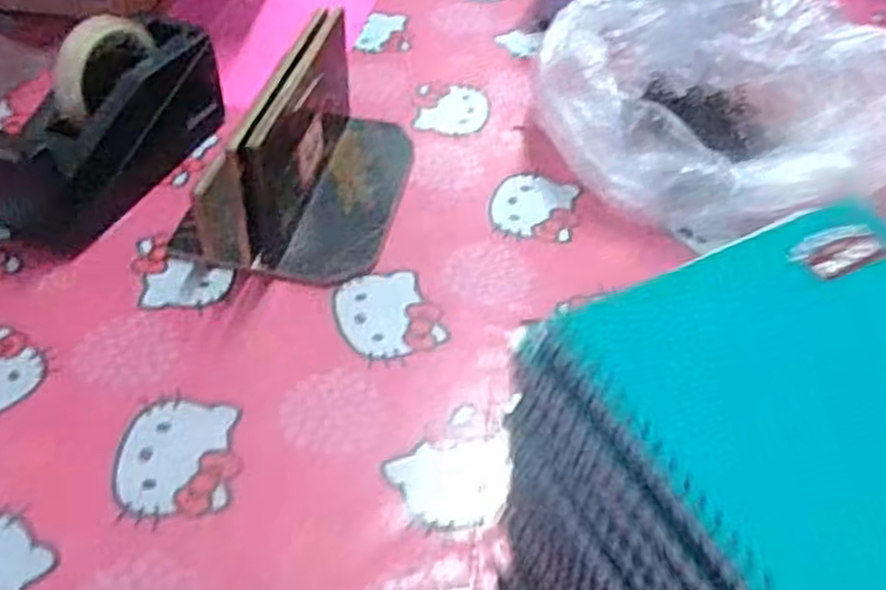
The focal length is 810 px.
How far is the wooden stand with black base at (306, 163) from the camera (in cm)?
63.2
